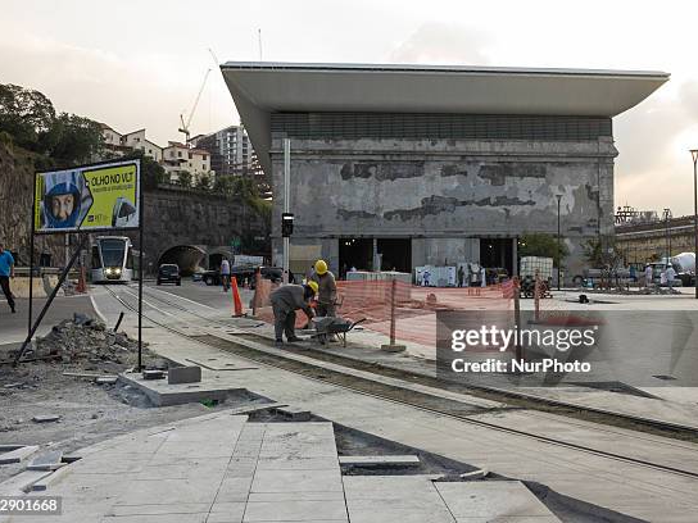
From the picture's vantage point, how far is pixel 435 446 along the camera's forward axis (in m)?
5.43

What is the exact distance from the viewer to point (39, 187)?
10.6m

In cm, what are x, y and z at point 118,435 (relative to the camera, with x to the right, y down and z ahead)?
(-206, 155, 607)

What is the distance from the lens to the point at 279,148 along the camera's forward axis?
69451 mm

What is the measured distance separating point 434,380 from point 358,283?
974 centimetres

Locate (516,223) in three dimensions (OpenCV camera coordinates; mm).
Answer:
(17639, -3987, 70393)

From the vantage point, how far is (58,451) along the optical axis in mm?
5178

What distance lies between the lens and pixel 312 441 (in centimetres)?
563

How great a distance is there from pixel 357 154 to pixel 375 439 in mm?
66064

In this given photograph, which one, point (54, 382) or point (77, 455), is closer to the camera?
point (77, 455)

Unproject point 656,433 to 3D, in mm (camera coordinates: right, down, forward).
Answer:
(2881, 1618, 6235)

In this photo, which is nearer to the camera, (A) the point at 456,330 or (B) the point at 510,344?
(B) the point at 510,344

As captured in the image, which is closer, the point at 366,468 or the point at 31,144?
the point at 366,468

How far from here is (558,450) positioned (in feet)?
17.8

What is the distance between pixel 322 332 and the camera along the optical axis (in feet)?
44.1

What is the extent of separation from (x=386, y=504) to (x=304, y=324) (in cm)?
1267

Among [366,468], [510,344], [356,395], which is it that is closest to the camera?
[366,468]

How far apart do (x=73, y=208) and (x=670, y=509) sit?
8779 millimetres

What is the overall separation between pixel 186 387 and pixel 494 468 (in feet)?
14.0

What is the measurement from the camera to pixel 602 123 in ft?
240

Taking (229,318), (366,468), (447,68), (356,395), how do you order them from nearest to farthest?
(366,468) < (356,395) < (229,318) < (447,68)

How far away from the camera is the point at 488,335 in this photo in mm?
13131

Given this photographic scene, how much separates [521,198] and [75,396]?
66492 millimetres
